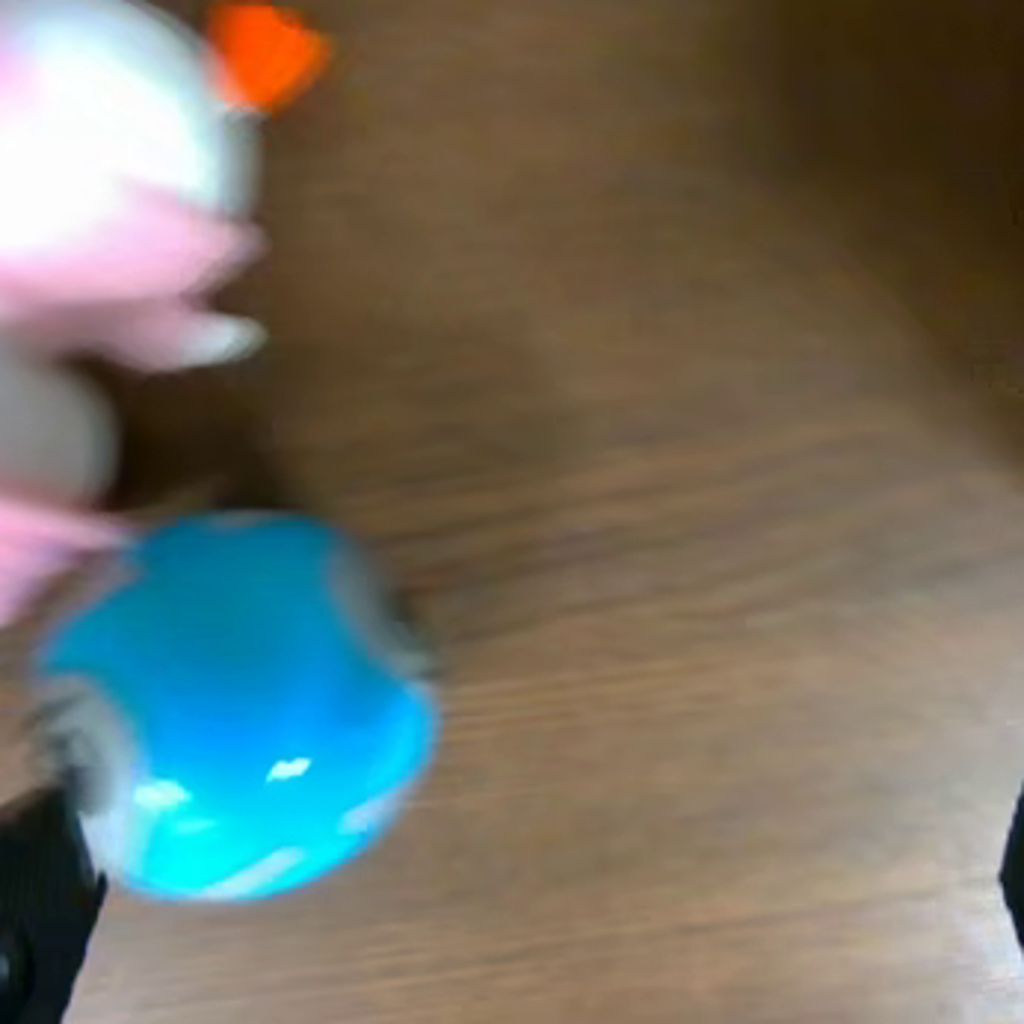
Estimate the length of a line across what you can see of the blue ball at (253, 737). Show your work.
Actual size ≈ 5.5 cm
Endpoints: (163, 527), (314, 878)
Size in pixels = √((314 − 163)² + (878 − 527)²) = 382 px
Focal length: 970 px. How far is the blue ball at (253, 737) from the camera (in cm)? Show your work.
Distance = focal length × actual size ÷ size in pixels = 970 × 5.5 ÷ 382 = 14.0 cm
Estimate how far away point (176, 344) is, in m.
0.17
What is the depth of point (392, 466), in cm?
18.5
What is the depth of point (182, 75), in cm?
14.3
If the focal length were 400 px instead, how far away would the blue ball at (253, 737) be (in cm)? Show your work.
Distance = focal length × actual size ÷ size in pixels = 400 × 5.5 ÷ 382 = 5.8 cm
